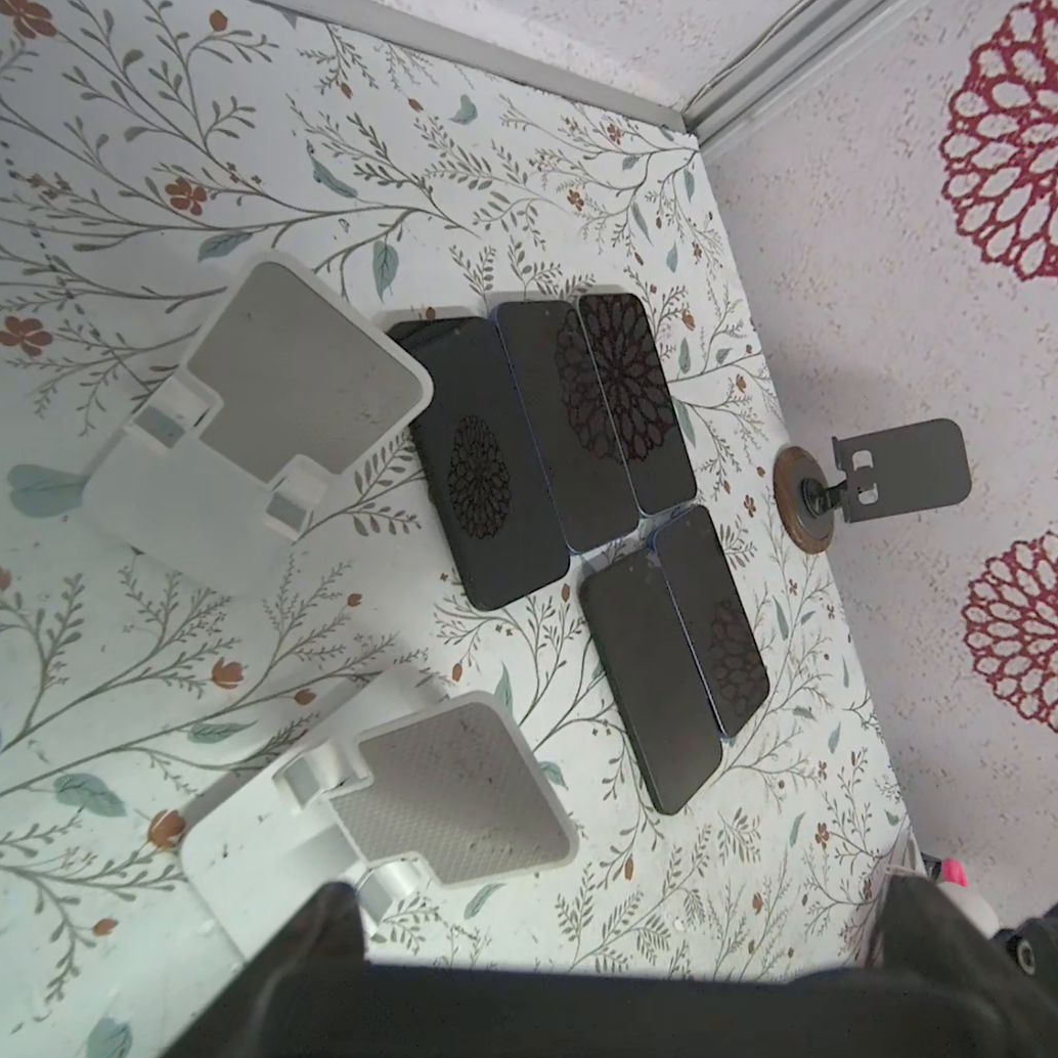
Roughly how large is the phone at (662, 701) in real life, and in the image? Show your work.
Physical size ≈ 14.7 cm
Edges: (614, 563), (694, 793)
Apparent size = √((694 - 614)² + (793 - 563)²) = 244 px
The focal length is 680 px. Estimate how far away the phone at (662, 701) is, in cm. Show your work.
Depth = focal length × physical size / apparent size = 680 × 14.7 / 244 = 41.0 cm
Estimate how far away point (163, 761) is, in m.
0.250
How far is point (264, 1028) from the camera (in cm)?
6.3
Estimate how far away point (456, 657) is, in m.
0.343
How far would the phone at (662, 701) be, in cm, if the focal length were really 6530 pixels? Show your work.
Depth = focal length × physical size / apparent size = 6530 × 14.7 / 244 = 393.4 cm
